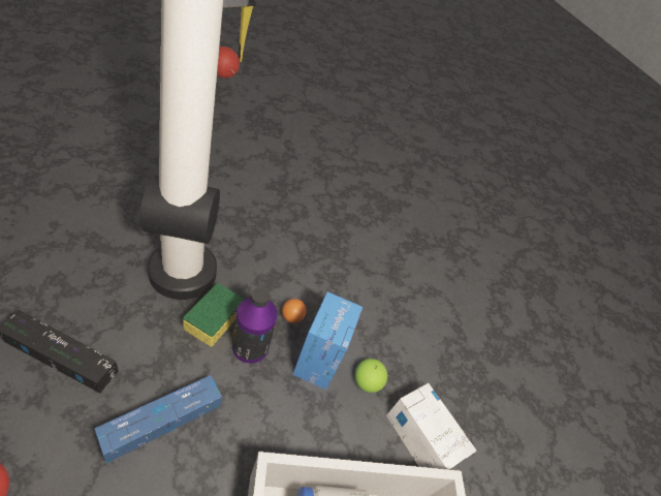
Where along the depth axis is the sponge at 213,314, counting from the camera, in meters? A rough figure will do. Answer in a sentence.

I'd estimate 0.82 m.

Where along the depth axis is the bottle at 254,327, counting from the camera, in meters? A rough figure will do. Answer in a sentence.

I'd estimate 0.73 m.

Where along the depth axis is the box at 327,340, counting from the camera, in meters? A rough figure will do. Answer in a sentence.

I'd estimate 0.71 m.

